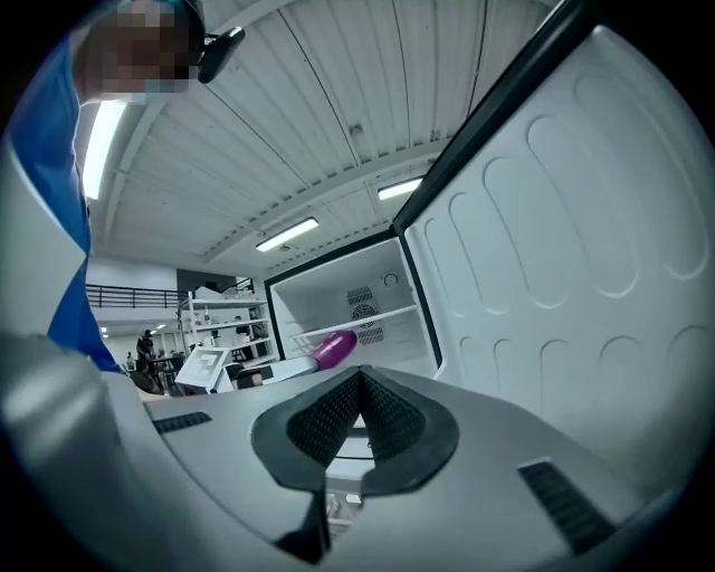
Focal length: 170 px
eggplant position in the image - [332, 349]
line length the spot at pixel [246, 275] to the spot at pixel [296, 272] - 436.4 cm.
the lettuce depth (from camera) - Not in view.
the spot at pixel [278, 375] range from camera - 17.8 cm.
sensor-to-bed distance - Not in this picture.
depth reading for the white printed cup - Can't see any white printed cup.
